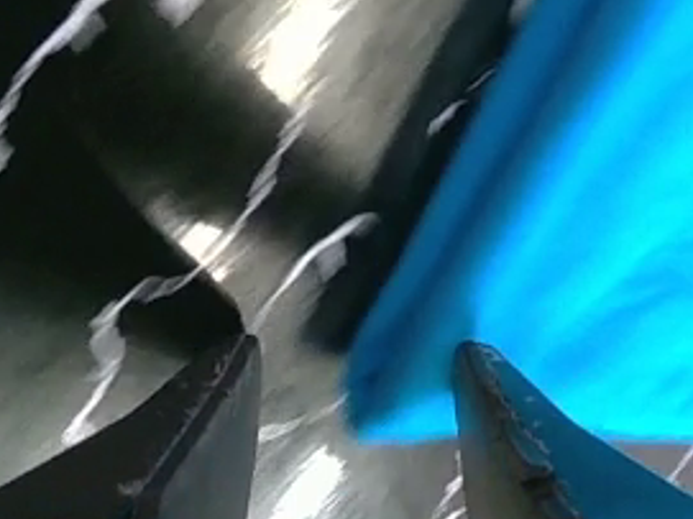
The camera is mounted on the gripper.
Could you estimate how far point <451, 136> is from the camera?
about 14.6 cm
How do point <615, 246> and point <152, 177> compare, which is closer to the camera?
point <152, 177>
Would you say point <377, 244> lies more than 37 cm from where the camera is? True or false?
false
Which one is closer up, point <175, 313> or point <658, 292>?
point <175, 313>
